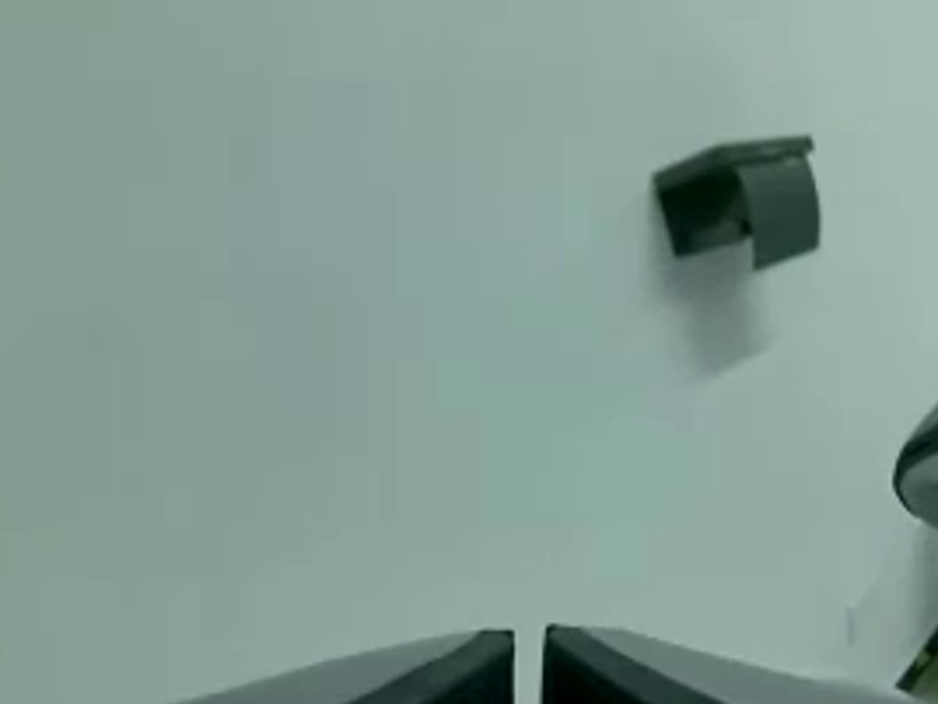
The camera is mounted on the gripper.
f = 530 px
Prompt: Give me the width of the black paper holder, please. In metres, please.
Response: approximately 0.11 m

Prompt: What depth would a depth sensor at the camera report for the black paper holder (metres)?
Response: approximately 0.49 m

